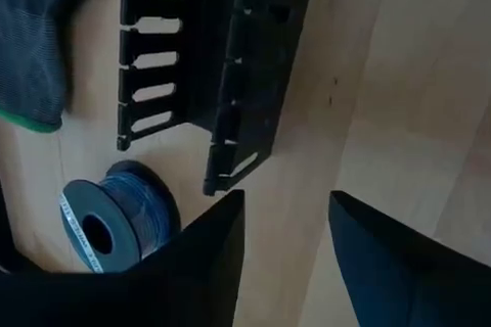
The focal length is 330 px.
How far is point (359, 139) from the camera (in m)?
0.136
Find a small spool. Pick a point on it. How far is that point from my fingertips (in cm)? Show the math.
Where the fingertips would meet: at (292, 203), depth ~ 11.0 cm
Small spool: at (119, 213), depth ~ 17.6 cm
Ahead = object depth - fingertip depth = 17.6 - 11.0 = 6.6 cm
Right of the fingertips ~ -8.6 cm
Down from the fingertips ~ 1.7 cm
Total distance = sqrt(ahead**2 + right**2 + down**2) = sqrt(6.6**2 + (-8.6)**2 + 1.7**2) = 11.0 cm
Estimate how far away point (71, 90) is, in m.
0.217
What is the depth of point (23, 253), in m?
0.339
